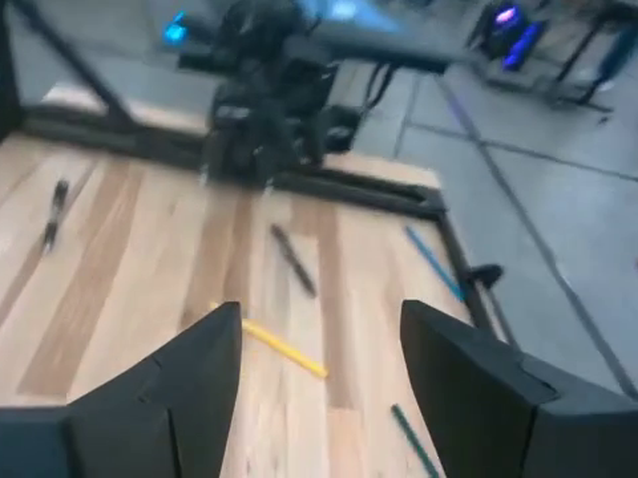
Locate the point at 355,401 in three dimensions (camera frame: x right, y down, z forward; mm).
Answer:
(40, 183, 489)

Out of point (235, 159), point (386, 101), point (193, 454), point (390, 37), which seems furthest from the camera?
point (386, 101)

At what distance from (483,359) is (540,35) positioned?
500.5 cm

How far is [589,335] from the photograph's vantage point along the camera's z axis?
211.2 cm

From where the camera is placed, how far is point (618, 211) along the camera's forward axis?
10.368 feet

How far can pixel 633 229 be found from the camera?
3040mm

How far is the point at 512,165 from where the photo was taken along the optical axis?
3.239 metres

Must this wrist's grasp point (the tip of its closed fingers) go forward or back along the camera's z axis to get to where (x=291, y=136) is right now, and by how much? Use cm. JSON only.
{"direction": "forward", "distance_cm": 36.3}

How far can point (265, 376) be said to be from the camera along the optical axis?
1.559ft

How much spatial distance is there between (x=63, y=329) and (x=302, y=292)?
0.290 meters

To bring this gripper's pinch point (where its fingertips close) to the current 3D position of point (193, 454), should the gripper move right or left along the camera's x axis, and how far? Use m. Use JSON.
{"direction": "left", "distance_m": 0.020}

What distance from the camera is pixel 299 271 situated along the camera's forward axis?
23.76 inches

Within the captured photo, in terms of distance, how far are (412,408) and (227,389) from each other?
46.6cm

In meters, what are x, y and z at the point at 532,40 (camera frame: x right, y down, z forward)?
(1.998, -1.873, 4.255)

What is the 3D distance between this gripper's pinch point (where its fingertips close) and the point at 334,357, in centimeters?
43.1

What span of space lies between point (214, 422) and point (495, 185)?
3113 mm

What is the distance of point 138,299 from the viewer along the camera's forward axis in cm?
49.2

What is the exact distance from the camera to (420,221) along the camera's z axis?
78.6cm

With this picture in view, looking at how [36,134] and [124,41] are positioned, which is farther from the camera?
[124,41]

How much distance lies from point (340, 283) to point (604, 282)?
2402 millimetres

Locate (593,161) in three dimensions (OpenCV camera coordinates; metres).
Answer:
(2.234, -0.636, 3.734)

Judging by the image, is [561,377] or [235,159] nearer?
[561,377]

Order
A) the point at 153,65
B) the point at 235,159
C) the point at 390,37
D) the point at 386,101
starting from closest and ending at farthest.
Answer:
the point at 235,159, the point at 390,37, the point at 153,65, the point at 386,101

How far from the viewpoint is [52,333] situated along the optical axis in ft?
1.405

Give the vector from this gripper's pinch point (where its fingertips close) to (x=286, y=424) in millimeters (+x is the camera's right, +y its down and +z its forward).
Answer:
(-35, 173, 335)

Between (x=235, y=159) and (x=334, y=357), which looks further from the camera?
(x=235, y=159)

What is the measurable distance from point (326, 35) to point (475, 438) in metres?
0.996
